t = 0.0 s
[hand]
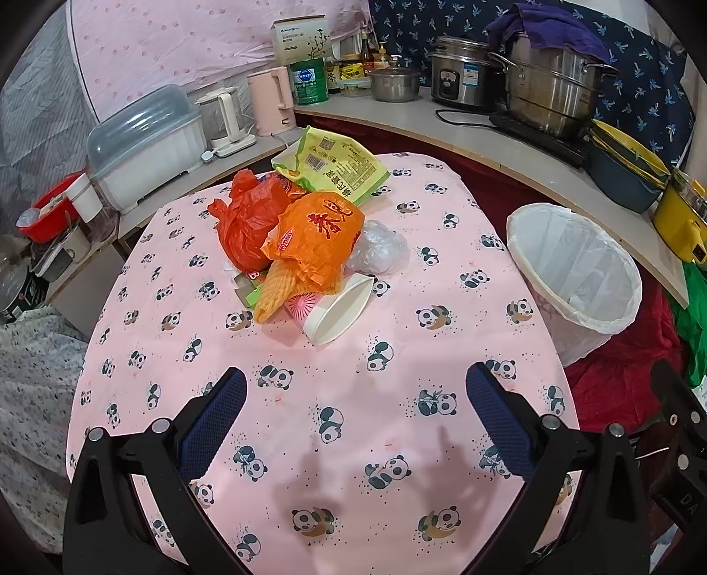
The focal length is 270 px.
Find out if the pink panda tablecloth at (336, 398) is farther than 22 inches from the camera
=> no
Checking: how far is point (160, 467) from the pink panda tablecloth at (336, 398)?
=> 7.8 inches
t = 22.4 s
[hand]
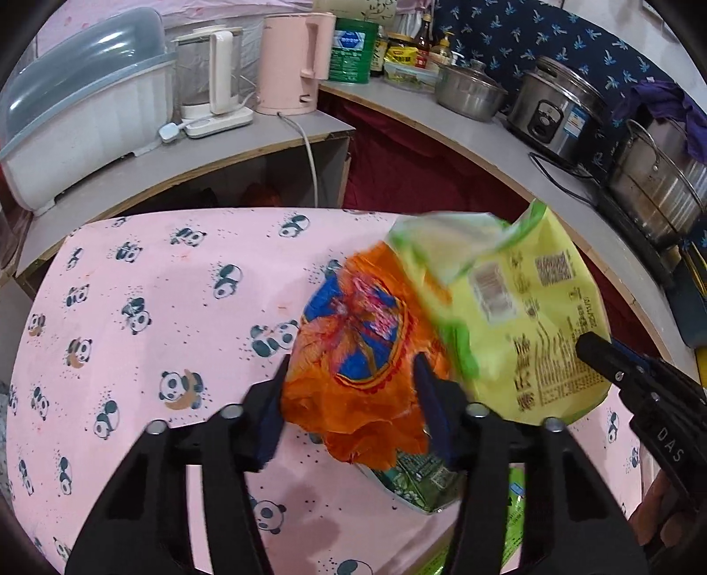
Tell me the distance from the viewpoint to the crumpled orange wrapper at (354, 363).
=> 4.6 inches
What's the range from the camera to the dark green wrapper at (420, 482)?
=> 4.3 inches
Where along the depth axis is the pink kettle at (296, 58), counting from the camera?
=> 15.3 inches
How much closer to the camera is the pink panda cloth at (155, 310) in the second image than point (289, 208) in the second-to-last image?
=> 3.5 inches
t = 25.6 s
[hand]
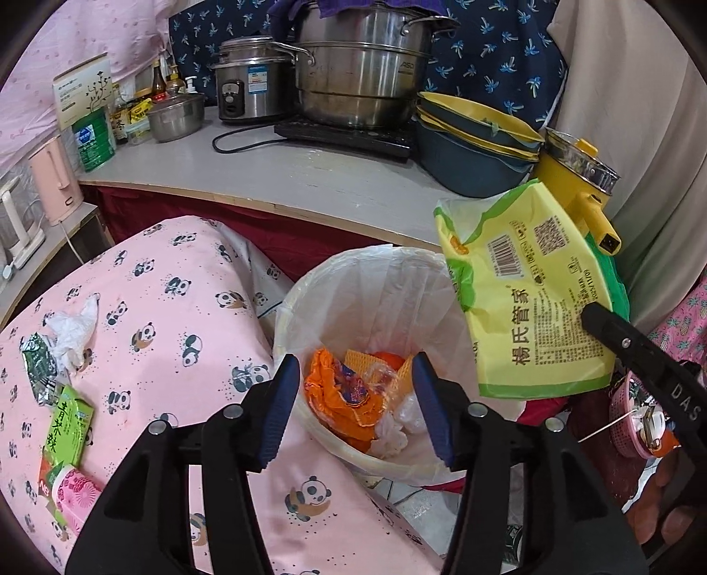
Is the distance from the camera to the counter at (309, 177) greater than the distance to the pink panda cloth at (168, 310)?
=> yes
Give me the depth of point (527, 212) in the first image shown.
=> 14.3 inches
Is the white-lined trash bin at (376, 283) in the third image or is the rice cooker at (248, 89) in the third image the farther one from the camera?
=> the rice cooker
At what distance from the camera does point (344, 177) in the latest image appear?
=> 16.1 inches
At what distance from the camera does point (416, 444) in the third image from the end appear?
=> 7.8 inches
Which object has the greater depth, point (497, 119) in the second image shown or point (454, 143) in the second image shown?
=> point (497, 119) in the second image shown
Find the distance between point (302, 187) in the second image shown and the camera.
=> 26.4 inches
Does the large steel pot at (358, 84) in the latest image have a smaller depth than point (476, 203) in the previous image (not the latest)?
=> yes
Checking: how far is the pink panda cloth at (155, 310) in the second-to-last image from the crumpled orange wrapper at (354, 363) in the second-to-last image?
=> 6.5 inches
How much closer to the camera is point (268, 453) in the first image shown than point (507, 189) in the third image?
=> 7.8 inches
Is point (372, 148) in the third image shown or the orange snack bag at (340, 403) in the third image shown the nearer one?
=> the orange snack bag at (340, 403) in the third image shown
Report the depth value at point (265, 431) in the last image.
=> 2.8 inches
